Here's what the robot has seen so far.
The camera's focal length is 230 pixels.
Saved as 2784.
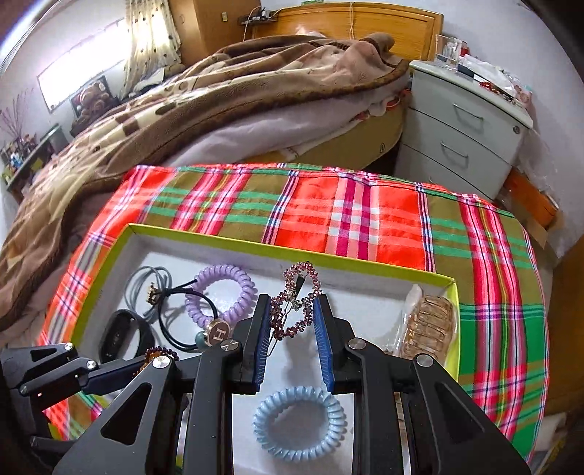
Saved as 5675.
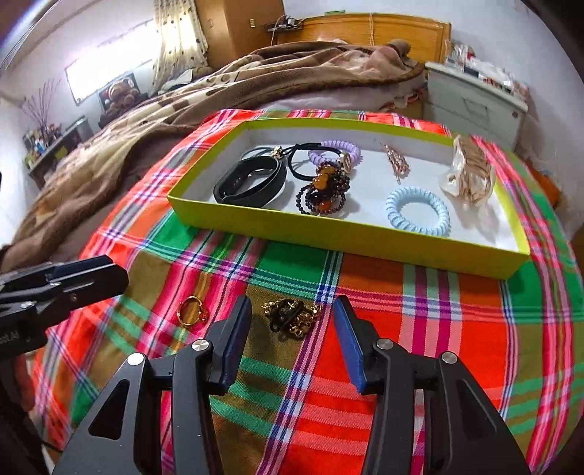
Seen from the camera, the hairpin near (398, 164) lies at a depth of 192 millimeters.
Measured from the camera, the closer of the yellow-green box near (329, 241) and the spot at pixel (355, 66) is the yellow-green box near (329, 241).
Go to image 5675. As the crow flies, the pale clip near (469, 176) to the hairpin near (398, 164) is 82 millimeters.
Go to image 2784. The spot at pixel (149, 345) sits 126 millimeters from the camera.
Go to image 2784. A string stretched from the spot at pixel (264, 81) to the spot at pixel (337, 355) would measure 528 millimeters.
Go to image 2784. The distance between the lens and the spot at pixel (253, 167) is 244 millimeters.
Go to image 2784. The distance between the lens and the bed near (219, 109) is 379 millimeters.
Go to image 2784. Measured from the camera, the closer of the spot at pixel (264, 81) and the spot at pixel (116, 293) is the spot at pixel (116, 293).
